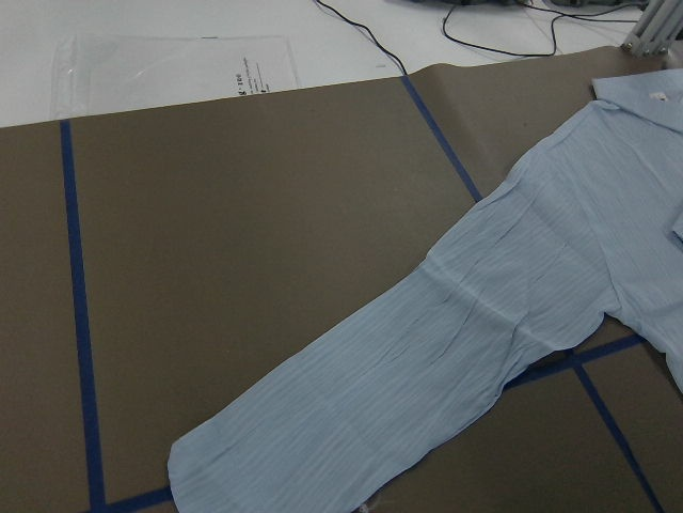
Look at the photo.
more remote of the point at column 100, row 160 and the point at column 349, row 100: The point at column 349, row 100
estimated depth of the point at column 275, row 88: 74.6cm
the point at column 275, row 88–the point at column 170, row 378 distance: 49.8cm
depth order the point at column 395, row 135 vs the point at column 238, row 440 - farther: The point at column 395, row 135
dist the point at column 395, row 135 to the point at column 238, row 440: 37.4cm
spatial distance the point at column 588, row 491 to the point at column 349, row 100: 46.8cm
distance from camera to the point at column 588, row 491: 39.0cm
depth to the point at column 170, row 378: 39.6cm
